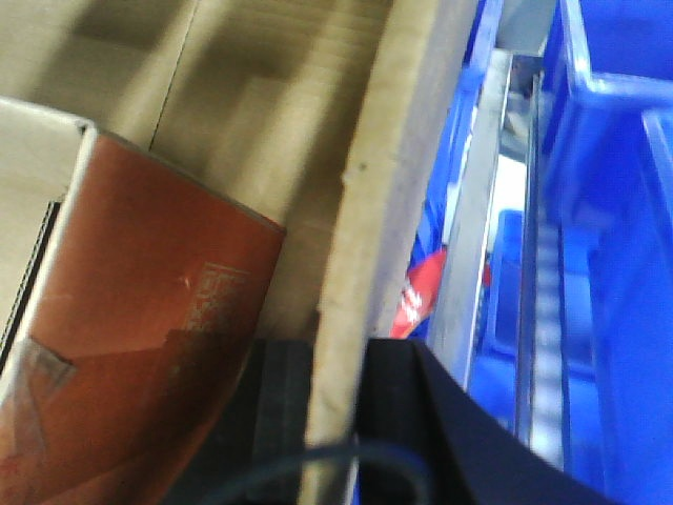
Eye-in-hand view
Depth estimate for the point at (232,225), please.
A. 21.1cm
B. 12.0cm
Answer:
A
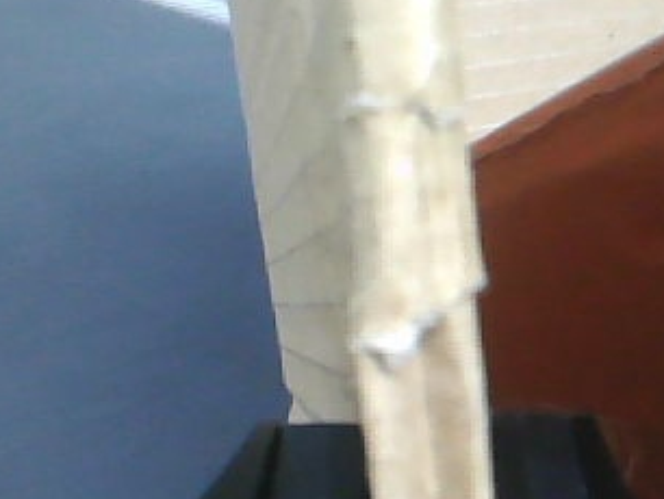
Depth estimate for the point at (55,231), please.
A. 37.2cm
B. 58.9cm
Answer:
B
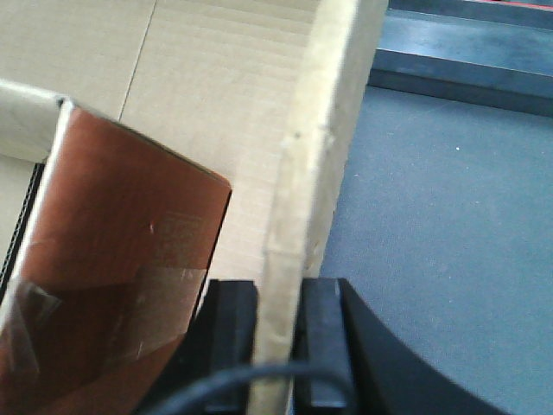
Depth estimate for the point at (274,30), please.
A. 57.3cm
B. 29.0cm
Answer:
B
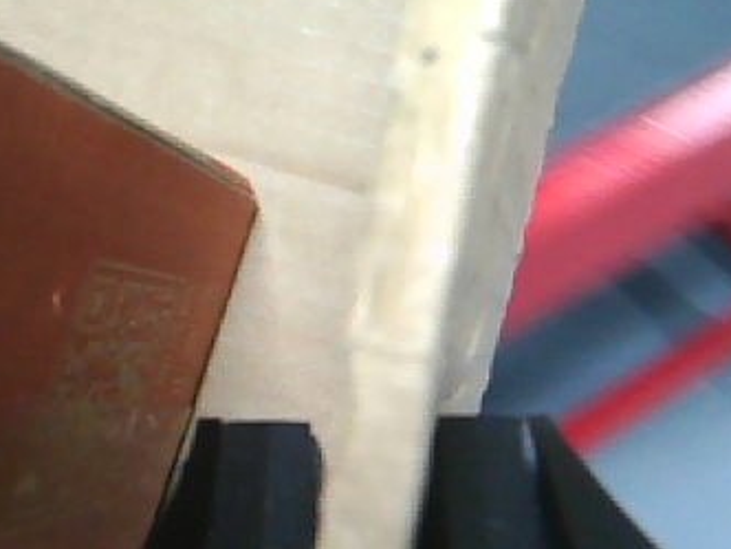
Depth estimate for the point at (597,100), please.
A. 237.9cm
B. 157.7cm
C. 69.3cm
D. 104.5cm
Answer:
C
